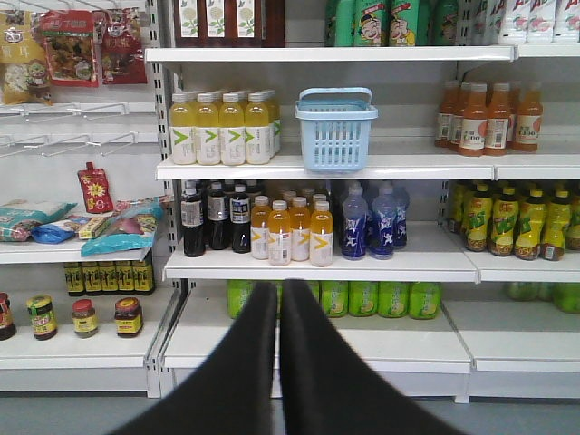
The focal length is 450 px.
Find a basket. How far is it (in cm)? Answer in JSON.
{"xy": [335, 127], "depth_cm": 106.8}
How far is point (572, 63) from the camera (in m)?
1.390
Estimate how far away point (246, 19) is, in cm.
110.4
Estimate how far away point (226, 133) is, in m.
1.149
